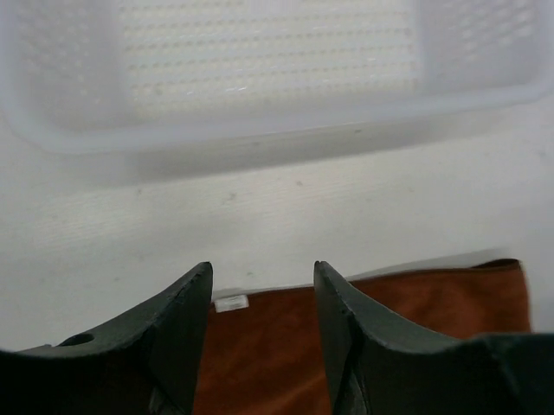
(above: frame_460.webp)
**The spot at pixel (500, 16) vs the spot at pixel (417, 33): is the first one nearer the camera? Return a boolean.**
true

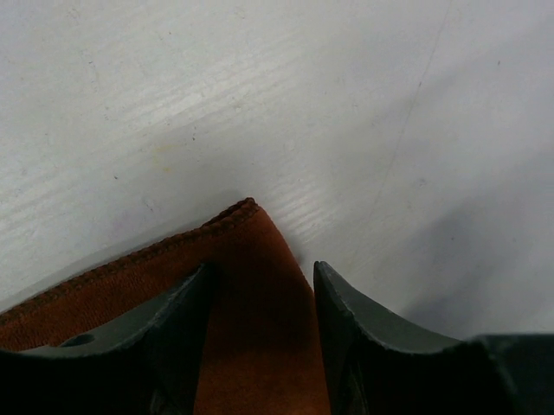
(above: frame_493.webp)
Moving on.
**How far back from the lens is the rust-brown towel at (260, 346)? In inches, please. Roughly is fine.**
6 inches

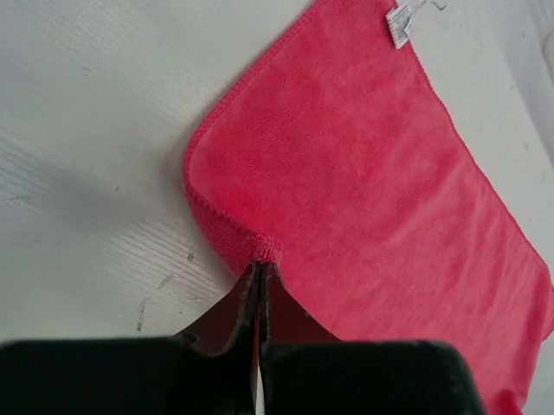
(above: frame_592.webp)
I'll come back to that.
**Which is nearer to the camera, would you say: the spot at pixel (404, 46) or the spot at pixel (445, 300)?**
the spot at pixel (404, 46)

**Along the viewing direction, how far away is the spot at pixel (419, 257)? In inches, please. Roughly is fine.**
13 inches

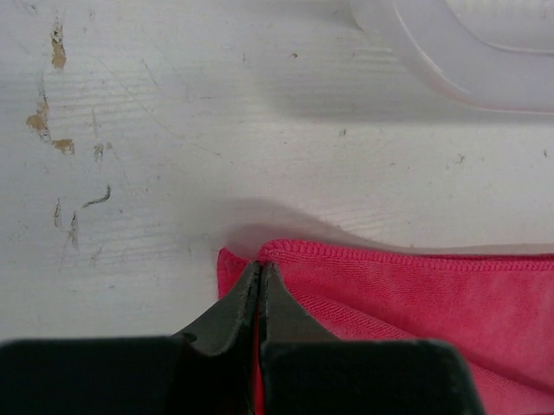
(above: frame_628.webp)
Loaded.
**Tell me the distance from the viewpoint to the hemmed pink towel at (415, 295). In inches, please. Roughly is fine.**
8 inches

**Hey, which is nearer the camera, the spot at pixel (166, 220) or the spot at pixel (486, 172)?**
the spot at pixel (166, 220)

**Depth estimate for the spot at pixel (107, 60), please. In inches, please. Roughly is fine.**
6 inches

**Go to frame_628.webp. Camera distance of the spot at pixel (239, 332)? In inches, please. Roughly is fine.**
3 inches

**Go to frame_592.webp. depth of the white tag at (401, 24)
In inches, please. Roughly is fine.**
10 inches

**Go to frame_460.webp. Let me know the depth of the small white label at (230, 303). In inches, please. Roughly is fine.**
11 inches

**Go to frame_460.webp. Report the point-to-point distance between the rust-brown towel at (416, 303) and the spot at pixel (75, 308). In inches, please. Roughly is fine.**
11 inches

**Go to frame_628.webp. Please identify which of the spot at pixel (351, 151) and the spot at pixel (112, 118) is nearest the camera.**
the spot at pixel (112, 118)

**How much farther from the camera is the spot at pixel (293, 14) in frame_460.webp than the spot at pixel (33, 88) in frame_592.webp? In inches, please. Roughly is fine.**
5 inches

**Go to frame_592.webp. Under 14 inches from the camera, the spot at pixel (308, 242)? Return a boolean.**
true

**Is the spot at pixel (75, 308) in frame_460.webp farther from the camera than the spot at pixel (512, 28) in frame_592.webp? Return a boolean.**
false

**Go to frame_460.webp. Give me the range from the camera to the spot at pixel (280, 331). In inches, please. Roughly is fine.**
11 inches

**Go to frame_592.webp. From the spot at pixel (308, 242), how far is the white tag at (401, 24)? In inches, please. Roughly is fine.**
7 inches

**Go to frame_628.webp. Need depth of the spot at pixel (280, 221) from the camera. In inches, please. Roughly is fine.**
7 inches

